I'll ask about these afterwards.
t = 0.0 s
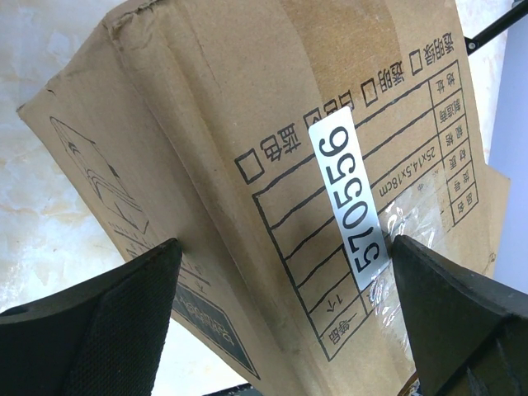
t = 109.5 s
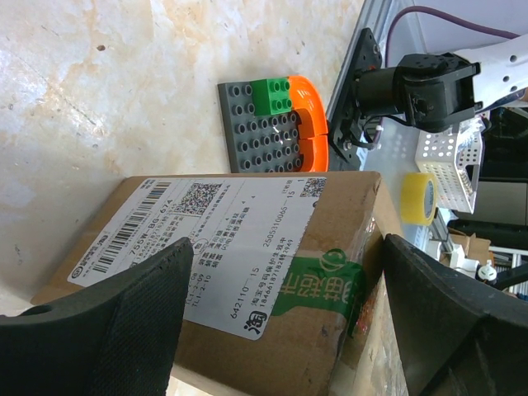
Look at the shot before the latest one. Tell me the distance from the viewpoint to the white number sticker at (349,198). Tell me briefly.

It's 125 millimetres away.

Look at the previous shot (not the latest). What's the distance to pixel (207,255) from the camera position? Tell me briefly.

Roughly 124 millimetres from the viewpoint.

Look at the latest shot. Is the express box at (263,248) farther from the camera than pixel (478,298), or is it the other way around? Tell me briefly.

The farther one is the express box at (263,248).

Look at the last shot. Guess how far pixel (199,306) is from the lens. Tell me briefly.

It's about 139 millimetres away.

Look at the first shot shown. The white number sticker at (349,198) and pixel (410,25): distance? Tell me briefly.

About 69 millimetres apart.

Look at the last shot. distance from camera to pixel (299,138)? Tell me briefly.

385 millimetres.

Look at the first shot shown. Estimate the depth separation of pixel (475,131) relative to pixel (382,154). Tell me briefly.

It's 35 millimetres farther away.

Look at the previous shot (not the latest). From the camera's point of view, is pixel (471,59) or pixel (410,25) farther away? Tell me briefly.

Pixel (471,59) is the more distant one.

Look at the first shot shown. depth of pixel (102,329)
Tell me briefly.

Somewhere near 87 millimetres.

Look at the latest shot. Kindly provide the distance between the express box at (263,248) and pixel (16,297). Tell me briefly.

Roughly 152 millimetres in a straight line.

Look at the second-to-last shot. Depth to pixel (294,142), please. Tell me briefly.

It's roughly 108 millimetres from the lens.

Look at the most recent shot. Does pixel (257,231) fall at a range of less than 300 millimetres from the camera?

Yes.

